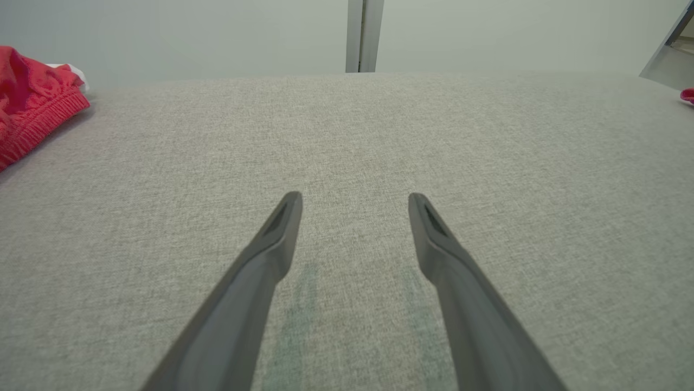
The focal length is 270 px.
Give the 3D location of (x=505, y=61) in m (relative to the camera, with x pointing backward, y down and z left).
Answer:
(-0.714, -0.344, -0.433)

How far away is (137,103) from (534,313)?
0.341m

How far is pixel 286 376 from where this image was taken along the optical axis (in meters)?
0.099

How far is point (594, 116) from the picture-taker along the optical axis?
268 mm

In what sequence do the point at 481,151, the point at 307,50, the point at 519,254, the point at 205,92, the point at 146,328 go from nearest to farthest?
the point at 146,328, the point at 519,254, the point at 481,151, the point at 205,92, the point at 307,50

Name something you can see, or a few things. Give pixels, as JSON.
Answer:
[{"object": "red ribbed cloth", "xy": [32, 108]}]

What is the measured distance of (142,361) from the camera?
3.86 inches

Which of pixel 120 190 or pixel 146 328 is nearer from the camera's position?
pixel 146 328

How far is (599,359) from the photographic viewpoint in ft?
0.354

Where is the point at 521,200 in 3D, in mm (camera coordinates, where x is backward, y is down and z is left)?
(-168, 9, -112)

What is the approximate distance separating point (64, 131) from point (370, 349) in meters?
0.287

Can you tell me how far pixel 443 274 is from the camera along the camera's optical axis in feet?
0.241

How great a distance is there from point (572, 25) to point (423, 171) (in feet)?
2.826

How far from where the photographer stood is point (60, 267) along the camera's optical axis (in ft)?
0.399

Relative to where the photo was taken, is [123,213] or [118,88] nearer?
[123,213]

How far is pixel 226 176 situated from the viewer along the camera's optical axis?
0.559 ft

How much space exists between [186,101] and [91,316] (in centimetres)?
20.2

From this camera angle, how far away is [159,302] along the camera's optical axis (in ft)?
0.373
